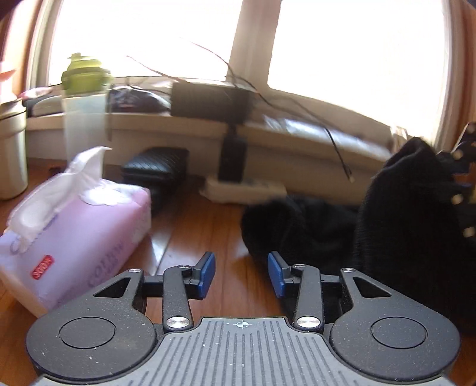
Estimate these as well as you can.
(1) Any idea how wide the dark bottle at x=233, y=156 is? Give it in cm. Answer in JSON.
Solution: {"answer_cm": 4.0}
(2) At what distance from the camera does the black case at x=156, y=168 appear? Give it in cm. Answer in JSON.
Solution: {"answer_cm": 28.5}
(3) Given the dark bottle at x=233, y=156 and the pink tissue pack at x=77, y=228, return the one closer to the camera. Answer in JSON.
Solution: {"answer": "pink tissue pack"}
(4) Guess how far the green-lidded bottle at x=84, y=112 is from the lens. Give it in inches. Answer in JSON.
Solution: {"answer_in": 10.0}
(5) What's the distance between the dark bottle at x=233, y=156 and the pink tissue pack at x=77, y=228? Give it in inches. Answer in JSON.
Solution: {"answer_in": 9.6}
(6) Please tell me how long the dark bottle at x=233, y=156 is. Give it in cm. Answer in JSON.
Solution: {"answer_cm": 7.9}
